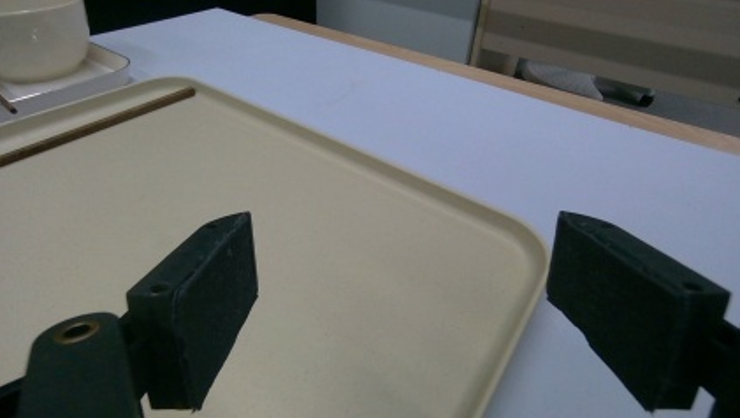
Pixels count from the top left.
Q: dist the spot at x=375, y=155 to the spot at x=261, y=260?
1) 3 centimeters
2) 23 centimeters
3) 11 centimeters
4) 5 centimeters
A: 3
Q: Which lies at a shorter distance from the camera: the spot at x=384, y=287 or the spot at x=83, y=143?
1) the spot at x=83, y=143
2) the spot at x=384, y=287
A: 2
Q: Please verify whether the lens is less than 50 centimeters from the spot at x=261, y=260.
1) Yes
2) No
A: 1
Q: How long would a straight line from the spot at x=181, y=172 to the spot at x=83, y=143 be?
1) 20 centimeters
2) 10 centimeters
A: 2
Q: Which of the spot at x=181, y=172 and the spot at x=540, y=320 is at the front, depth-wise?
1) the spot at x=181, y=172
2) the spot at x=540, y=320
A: 2
